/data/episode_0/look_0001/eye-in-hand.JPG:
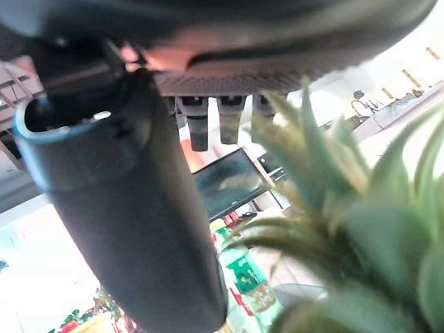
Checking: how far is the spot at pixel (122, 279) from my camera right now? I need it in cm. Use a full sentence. The spot at pixel (122, 279) lies at roughly 7.4cm from the camera.
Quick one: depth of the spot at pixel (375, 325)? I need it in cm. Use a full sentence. In camera coordinates, the spot at pixel (375, 325) has a depth of 8.3cm.
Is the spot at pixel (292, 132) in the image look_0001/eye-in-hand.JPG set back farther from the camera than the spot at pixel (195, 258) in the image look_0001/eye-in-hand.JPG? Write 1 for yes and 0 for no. 1
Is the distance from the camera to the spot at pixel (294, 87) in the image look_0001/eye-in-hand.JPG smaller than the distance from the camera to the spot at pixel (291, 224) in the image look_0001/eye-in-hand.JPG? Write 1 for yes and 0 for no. 1
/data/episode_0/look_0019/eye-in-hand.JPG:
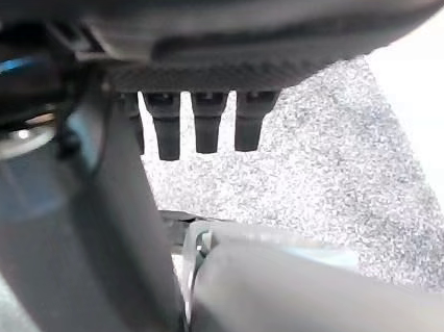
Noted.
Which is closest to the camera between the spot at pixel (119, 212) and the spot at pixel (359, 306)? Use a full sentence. Comparing the spot at pixel (119, 212) and the spot at pixel (359, 306), the smaller distance from the camera belongs to the spot at pixel (119, 212).
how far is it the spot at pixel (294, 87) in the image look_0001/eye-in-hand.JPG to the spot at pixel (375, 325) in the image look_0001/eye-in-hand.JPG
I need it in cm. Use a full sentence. The distance of the spot at pixel (294, 87) in the image look_0001/eye-in-hand.JPG from the spot at pixel (375, 325) in the image look_0001/eye-in-hand.JPG is about 8.0cm.
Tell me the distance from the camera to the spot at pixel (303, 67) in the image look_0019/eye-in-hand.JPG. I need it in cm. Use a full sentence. The range from the camera to the spot at pixel (303, 67) in the image look_0019/eye-in-hand.JPG is 6.9cm.
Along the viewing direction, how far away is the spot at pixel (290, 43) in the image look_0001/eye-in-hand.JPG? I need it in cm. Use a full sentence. Along the camera's viewing axis, the spot at pixel (290, 43) in the image look_0001/eye-in-hand.JPG is 5.3cm out.
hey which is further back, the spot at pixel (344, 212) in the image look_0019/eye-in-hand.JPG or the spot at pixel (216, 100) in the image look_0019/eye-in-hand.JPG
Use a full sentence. Comparing the spot at pixel (216, 100) in the image look_0019/eye-in-hand.JPG and the spot at pixel (344, 212) in the image look_0019/eye-in-hand.JPG, the more distant object is the spot at pixel (344, 212) in the image look_0019/eye-in-hand.JPG.
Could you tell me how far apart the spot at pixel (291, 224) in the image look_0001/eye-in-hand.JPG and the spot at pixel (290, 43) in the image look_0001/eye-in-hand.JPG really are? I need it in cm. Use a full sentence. The distance separating the spot at pixel (291, 224) in the image look_0001/eye-in-hand.JPG and the spot at pixel (290, 43) in the image look_0001/eye-in-hand.JPG is roughly 7.3cm.
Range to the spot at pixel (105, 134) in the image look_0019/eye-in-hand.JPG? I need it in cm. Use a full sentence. In camera coordinates, the spot at pixel (105, 134) in the image look_0019/eye-in-hand.JPG has a depth of 5.8cm.
